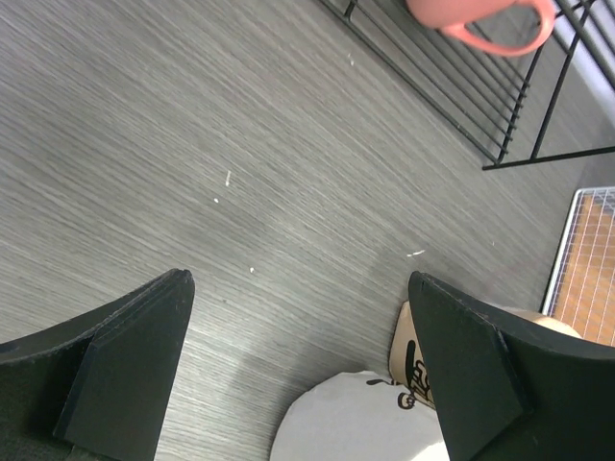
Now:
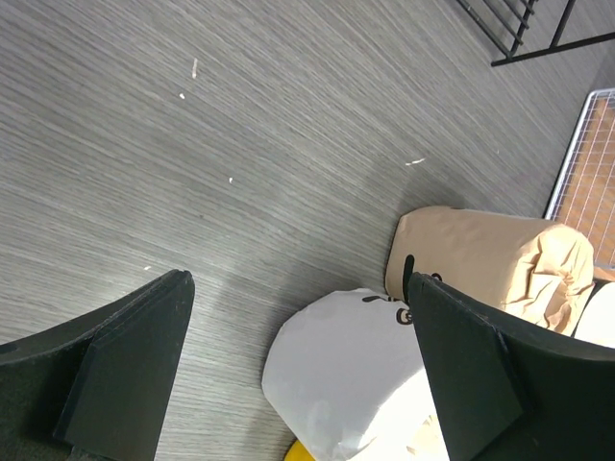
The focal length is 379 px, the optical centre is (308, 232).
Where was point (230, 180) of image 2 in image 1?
[251, 269]
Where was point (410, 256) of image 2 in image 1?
[412, 341]
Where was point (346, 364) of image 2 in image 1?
[350, 446]
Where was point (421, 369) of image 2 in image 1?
[419, 454]
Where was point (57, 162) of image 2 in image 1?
[110, 254]
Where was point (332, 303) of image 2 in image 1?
[339, 385]
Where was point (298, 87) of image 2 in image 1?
[312, 192]
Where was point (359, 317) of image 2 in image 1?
[364, 400]
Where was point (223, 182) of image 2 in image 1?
[245, 272]
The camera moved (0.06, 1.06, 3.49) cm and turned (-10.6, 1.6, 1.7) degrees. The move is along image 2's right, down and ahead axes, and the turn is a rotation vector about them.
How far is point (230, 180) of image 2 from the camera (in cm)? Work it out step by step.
Same point in image 1: (251, 269)
Lens distortion: small
With the camera's turn undone = (251, 269) rotated by (10.6, -1.6, -1.7) degrees = (240, 201)
Shift in y = 201 - 180 = 21 px
Pixels from centre = 201 - 232 = -31 px
Depth = (focal length · move down - pixels from centre · move ahead) / shift = (379 · 1.06 - (-31) · 3.49) / 21 = (401.74 - (-108.19)) / 21 = 509.93 / 21 = 24.3 cm
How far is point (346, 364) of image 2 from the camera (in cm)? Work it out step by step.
Same point in image 1: (350, 446)
Lens distortion: small
With the camera's turn undone = (350, 446) rotated by (10.6, -1.6, -1.7) degrees = (341, 360)
Shift in x = 341 - 346 = -5 px, too small to triangulate
Depth ≈ 21.3 cm
